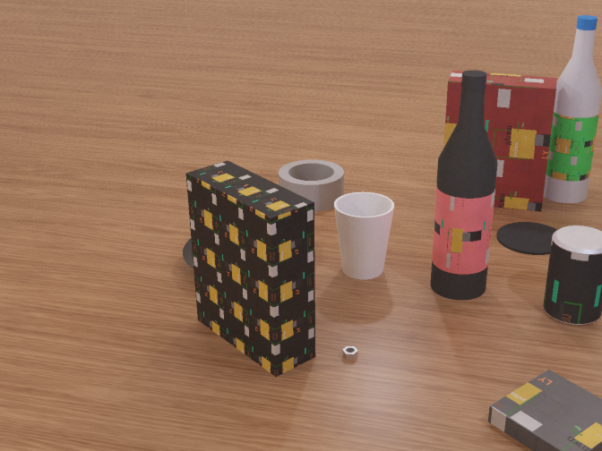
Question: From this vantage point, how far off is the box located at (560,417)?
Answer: 875 mm

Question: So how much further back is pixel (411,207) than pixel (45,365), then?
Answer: 379 mm

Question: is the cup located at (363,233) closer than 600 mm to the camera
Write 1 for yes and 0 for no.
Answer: 0

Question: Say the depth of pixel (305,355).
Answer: 1007 mm

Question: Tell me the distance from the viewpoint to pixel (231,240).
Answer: 971 mm

